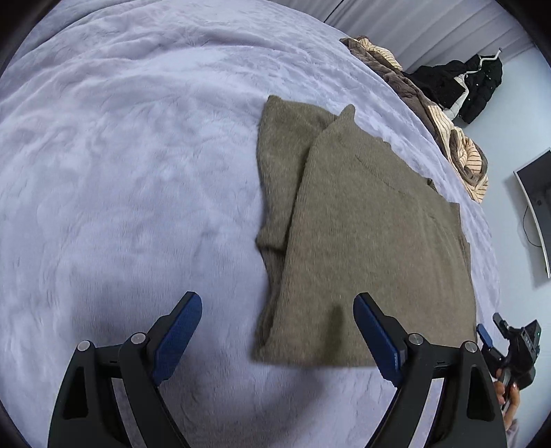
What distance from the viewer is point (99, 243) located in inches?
3.70

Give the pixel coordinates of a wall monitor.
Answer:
(539,207)

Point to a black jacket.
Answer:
[476,85]

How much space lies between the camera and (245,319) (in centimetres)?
11.8

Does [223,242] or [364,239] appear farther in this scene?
[364,239]

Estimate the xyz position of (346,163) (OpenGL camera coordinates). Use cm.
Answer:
(7.4, 6.4, -21.0)

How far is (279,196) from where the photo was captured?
6.06 inches

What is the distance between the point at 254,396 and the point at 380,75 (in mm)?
811

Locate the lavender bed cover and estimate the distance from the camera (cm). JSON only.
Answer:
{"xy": [129, 172], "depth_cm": 11.9}

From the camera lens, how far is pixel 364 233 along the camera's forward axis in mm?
179

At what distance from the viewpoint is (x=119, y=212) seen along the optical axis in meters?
0.107

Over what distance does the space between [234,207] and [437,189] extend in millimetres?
395

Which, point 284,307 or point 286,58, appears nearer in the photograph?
point 284,307

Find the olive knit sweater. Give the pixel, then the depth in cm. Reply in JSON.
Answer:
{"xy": [372, 242], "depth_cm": 18.0}

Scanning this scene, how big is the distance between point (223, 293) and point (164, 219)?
2.28 inches

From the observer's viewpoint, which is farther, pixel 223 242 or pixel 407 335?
pixel 223 242

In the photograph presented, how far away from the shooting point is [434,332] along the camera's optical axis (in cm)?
17.3

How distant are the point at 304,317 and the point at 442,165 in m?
0.535

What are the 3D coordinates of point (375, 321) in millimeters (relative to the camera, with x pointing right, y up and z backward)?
(45, -44, -82)

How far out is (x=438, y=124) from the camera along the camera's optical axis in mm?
465

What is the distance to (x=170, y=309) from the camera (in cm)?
10.1
